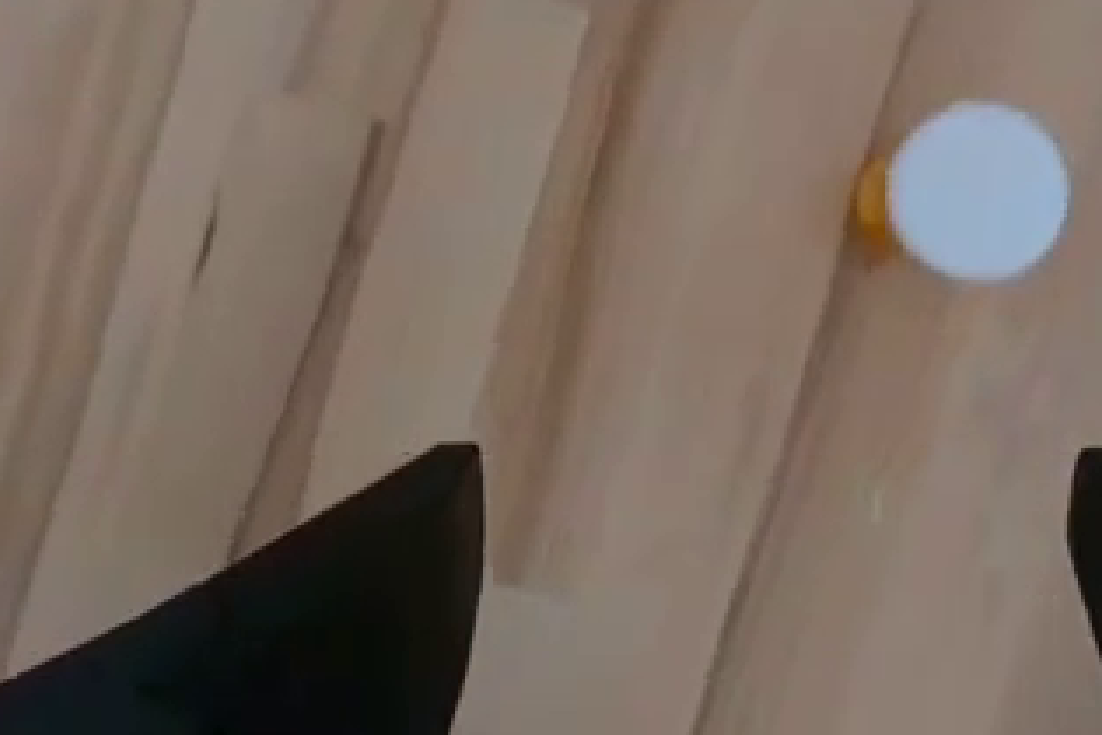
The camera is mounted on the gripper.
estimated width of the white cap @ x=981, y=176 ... 45 millimetres
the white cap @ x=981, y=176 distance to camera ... 284 millimetres
